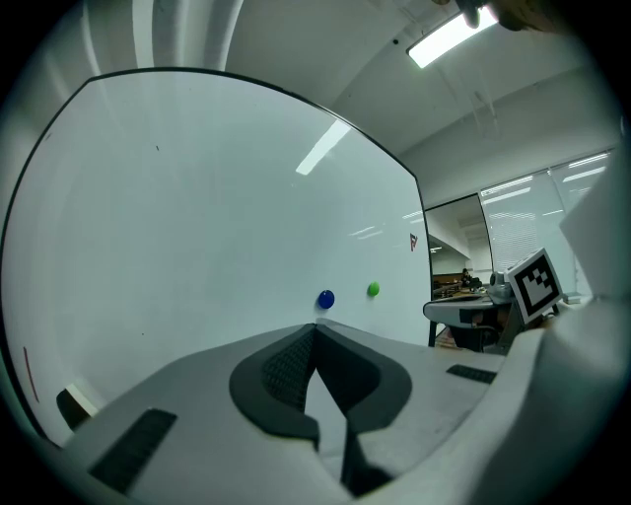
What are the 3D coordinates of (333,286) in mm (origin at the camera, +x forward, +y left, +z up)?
(244, -30, -56)

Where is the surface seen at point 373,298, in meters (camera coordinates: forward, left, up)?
(0.291, -0.120, -0.095)

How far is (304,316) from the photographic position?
210mm

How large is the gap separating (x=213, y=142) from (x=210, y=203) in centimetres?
10.6

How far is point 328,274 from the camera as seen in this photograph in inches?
9.53

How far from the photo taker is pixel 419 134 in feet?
5.698

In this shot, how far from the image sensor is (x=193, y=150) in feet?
0.501

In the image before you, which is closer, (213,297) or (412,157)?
(213,297)

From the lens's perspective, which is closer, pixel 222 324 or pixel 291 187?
pixel 222 324

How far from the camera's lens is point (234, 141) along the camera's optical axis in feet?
0.606

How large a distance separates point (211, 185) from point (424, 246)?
63.2cm

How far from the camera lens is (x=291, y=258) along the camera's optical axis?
0.212 m

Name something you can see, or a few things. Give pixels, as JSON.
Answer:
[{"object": "paper", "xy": [534, 284]}]

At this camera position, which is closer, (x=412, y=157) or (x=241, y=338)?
(x=241, y=338)

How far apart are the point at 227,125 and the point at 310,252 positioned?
0.839 ft

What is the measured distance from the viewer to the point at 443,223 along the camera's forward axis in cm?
243.0

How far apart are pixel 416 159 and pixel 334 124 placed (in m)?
2.850

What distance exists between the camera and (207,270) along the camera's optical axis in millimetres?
154
